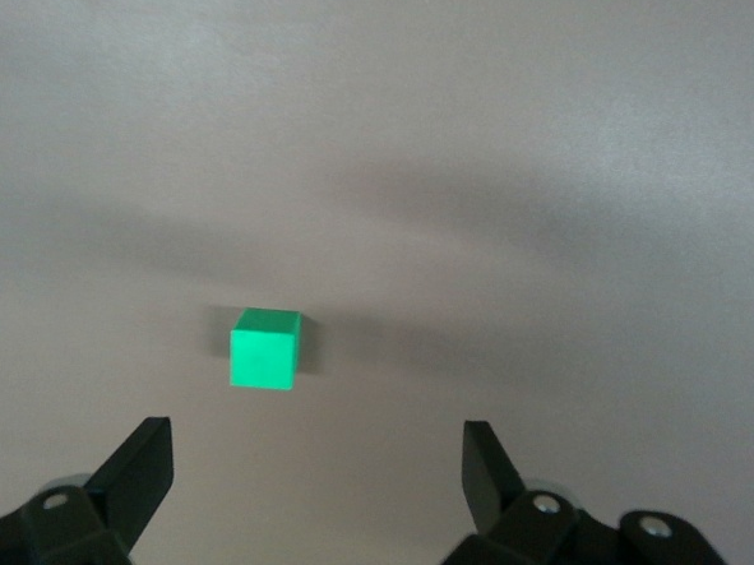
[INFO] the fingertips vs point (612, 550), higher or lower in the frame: Higher.
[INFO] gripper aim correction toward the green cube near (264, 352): Left 3.6cm, then up 0.5cm.
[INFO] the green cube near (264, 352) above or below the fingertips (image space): Above.
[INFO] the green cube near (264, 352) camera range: 26.9cm.
